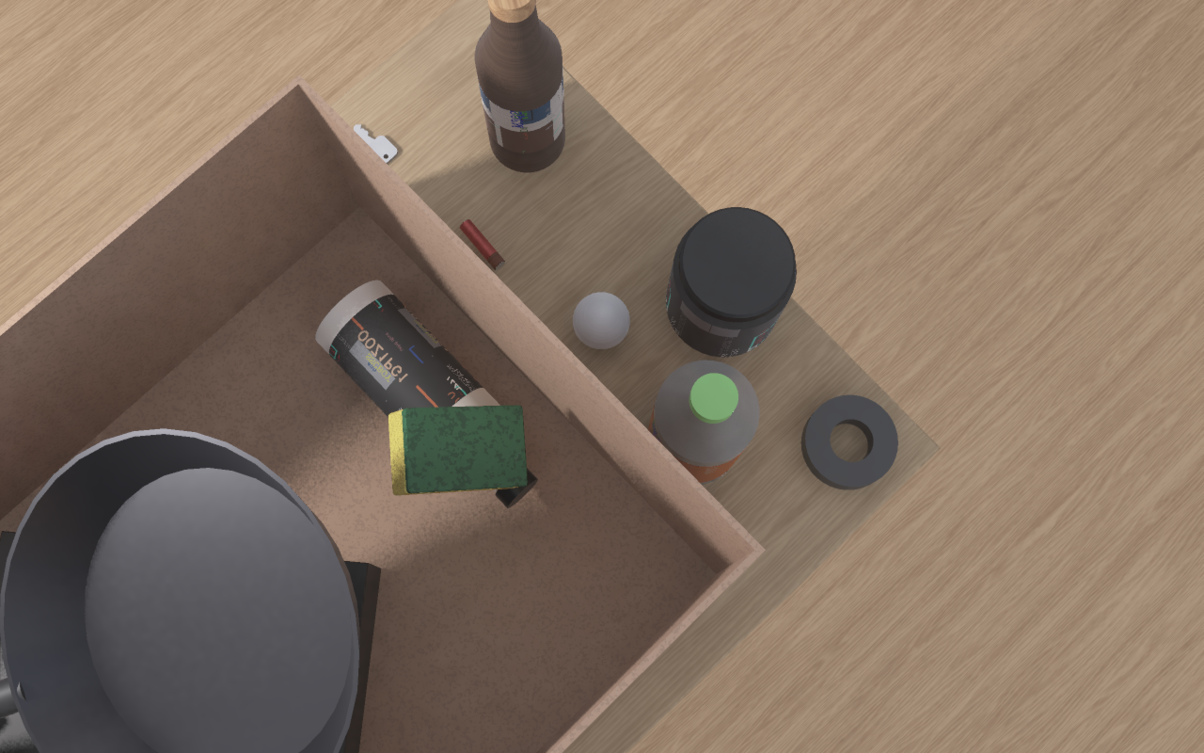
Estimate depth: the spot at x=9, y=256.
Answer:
75.7 inches
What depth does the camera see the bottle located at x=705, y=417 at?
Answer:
31.4 inches
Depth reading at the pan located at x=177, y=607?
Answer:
30.4 inches
